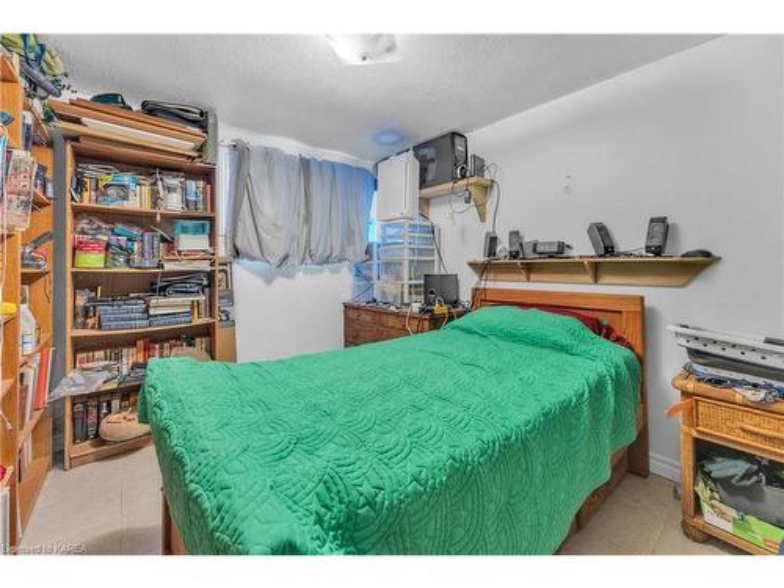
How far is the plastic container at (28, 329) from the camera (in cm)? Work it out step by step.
Endpoints: (27, 304), (28, 354)
True size: about 23.6 cm
Size in the image = sqrt((28 - 27)^2 + (354 - 304)^2) = 50 px
Focal length: about 350 px
Depth = focal length * true size / size in the image = 350 * 23.6 / 50 = 165.2 cm
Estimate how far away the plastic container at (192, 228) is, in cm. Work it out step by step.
Endpoints: (173, 227), (210, 227)
True size: about 25.7 cm
Size in the image = 210 - 173 = 37 px
Depth = focal length * true size / size in the image = 350 * 25.7 / 37 = 243.1 cm
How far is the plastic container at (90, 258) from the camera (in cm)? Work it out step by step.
Endpoints: (73, 258), (106, 260)
True size: about 19.4 cm
Size in the image = sqrt((106 - 73)^2 + (260 - 258)^2) = 33 px
Depth = focal length * true size / size in the image = 350 * 19.4 / 33 = 205.8 cm
